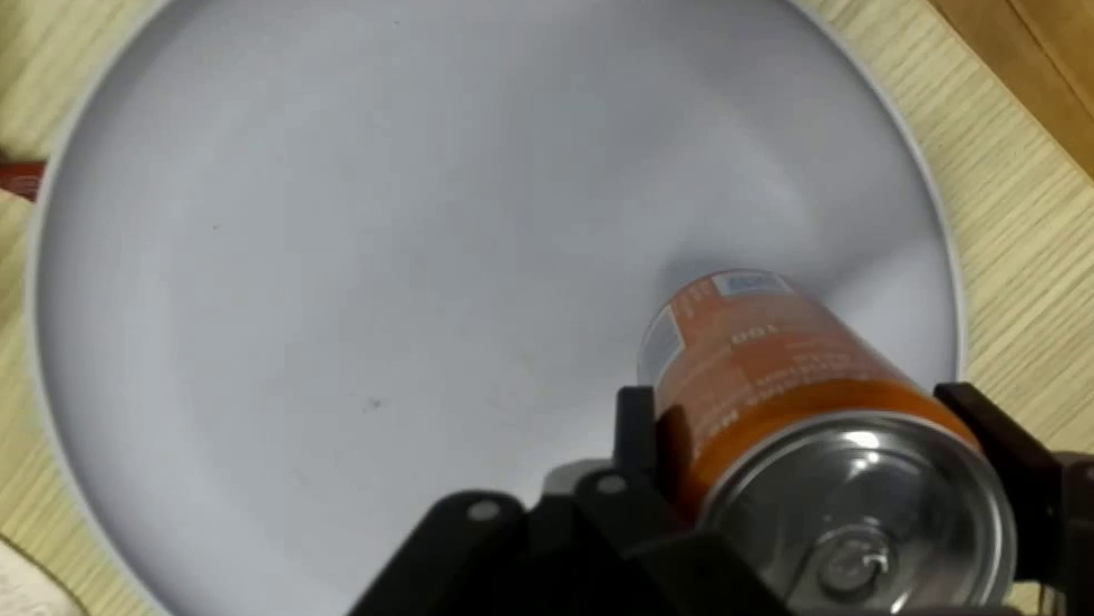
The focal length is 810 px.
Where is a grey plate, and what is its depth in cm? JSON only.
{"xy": [375, 229], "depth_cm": 23.4}
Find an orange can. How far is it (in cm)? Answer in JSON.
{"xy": [810, 392], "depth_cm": 13.3}
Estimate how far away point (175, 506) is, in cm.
25.3
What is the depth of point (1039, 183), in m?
0.24
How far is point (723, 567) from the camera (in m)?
0.09
